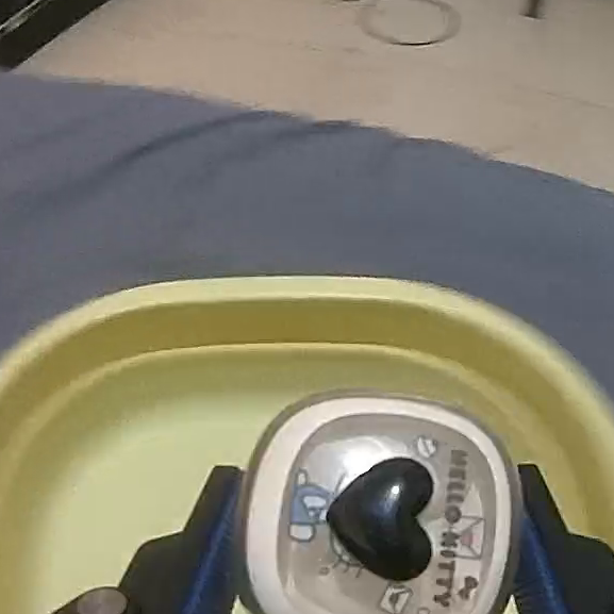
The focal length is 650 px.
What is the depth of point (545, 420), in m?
0.243
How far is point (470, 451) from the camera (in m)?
0.103
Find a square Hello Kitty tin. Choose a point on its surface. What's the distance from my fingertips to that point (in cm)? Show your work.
Where the fingertips would meet: pixel (370, 493), depth ≈ 13.1 cm
Square Hello Kitty tin: pixel (381, 529), depth ≈ 9.4 cm
Ahead = object depth - fingertip depth = 9.4 - 13.1 = -3.7 cm
Right of the fingertips ≈ 0.2 cm
Down from the fingertips ≈ -0.4 cm
Straight-line distance = sqrt(ahead^2 + right^2 + down^2) = sqrt((-3.7)^2 + 0.2^2 + (-0.4)^2) = 3.7 cm
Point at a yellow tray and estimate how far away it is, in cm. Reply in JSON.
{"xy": [37, 447], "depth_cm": 21.9}
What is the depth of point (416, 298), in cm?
25.1
